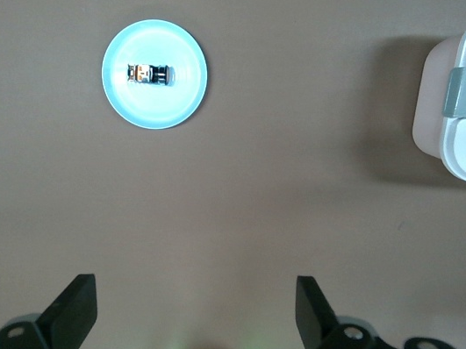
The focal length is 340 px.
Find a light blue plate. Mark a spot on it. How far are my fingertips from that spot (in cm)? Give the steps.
Where the fingertips would meet: at (196, 294), depth ≈ 16.4 cm
Light blue plate: at (157, 43), depth ≈ 58.9 cm
Forward = object depth - fingertip depth = 58.9 - 16.4 = 42.5 cm
Right of the fingertips ≈ -9.4 cm
Down from the fingertips ≈ -27.5 cm
Straight-line distance = sqrt(forward^2 + right^2 + down^2) = sqrt(42.5^2 + (-9.4)^2 + (-27.5)^2) = 51.5 cm
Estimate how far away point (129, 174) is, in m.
0.645
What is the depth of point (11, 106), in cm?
63.0
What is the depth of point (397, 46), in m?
0.579
